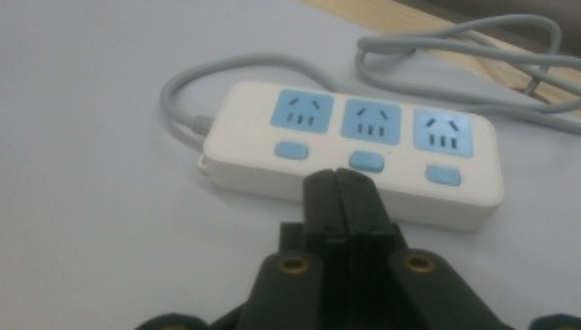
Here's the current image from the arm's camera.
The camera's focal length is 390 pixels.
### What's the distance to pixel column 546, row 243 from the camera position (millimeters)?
212 mm.

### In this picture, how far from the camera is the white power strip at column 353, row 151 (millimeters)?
215 mm.

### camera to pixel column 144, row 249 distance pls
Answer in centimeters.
21.1 cm.

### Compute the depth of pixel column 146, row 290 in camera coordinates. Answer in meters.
0.196 m.

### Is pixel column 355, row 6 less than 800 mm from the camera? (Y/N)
Y.

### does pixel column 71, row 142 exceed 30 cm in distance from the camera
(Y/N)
N.

